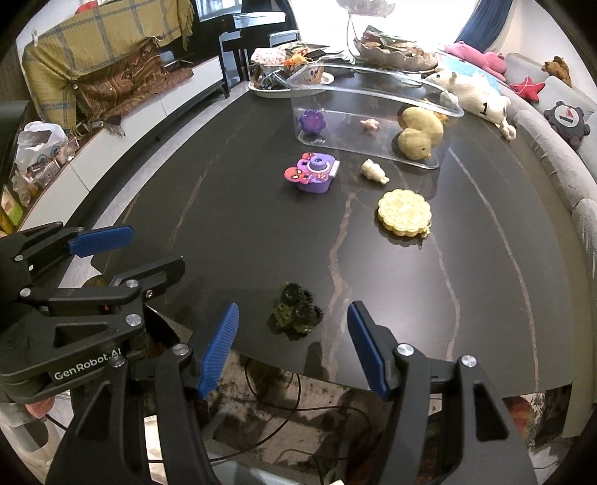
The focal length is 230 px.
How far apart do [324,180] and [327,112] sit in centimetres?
10.2

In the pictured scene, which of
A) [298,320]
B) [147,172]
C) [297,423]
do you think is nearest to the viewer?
[298,320]

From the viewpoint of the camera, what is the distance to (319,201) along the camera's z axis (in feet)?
0.800

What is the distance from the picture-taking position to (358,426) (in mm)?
396

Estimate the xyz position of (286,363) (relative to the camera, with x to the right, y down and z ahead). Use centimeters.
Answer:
(-0.4, 9.1, 15.6)

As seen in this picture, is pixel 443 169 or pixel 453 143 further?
pixel 453 143

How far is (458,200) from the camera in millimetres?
233

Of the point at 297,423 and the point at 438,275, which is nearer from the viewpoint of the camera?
the point at 438,275

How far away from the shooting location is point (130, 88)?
889 millimetres

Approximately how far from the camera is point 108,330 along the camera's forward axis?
0.064 m

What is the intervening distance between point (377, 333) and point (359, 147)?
0.265 metres

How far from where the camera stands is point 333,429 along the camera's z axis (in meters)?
0.399

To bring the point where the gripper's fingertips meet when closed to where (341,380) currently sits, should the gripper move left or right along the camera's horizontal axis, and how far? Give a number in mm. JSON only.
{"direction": "right", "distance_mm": 35}

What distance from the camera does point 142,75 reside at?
0.927 metres

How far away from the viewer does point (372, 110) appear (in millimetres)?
231

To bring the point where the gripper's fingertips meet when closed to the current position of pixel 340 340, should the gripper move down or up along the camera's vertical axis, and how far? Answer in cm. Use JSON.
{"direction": "down", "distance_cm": 3.8}

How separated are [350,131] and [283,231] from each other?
0.165 metres

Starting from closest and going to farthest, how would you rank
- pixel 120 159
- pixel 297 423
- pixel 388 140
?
pixel 388 140, pixel 297 423, pixel 120 159

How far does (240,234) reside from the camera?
0.228m

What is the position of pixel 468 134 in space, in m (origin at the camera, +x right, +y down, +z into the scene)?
(0.369, -0.226, 0.332)

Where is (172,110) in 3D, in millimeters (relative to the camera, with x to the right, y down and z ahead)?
(-740, -820, 1111)

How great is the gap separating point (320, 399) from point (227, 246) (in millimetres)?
451

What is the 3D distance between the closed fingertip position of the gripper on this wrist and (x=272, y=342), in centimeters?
5.8

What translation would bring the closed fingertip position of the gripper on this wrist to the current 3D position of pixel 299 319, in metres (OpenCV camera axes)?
(0.004, 0.016, 0.023)

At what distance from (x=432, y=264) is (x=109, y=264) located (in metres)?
0.370

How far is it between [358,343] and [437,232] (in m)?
0.177

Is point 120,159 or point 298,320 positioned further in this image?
point 120,159
